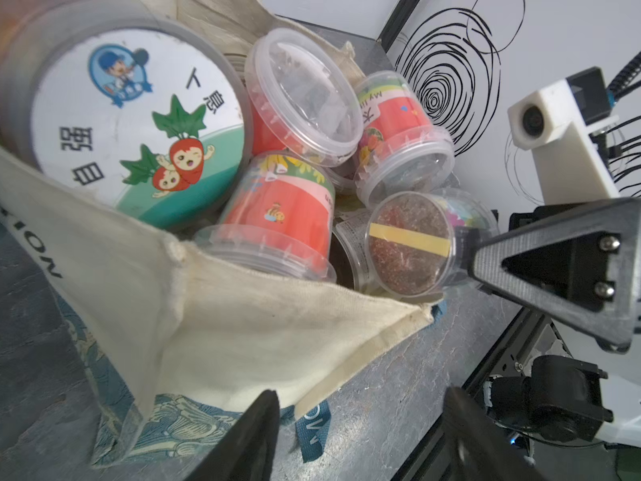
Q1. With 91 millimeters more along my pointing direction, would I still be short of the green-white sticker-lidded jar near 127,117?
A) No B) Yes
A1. A

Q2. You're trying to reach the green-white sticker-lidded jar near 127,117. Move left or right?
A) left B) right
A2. A

